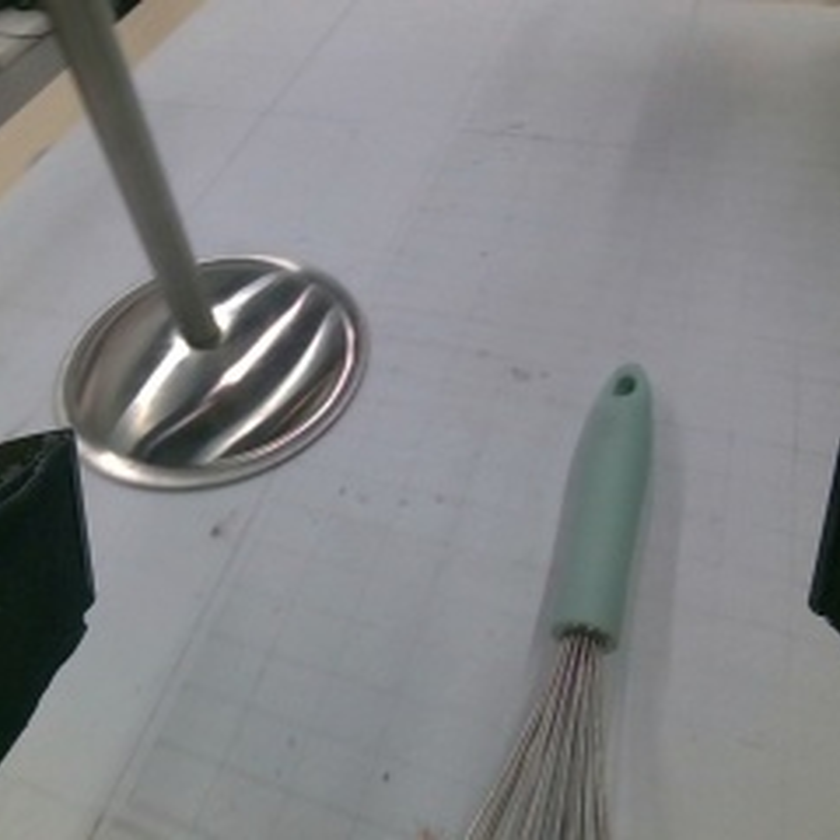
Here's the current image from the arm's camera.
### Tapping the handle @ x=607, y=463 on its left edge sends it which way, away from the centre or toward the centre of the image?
away from the centre

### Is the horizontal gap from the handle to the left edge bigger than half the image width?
yes

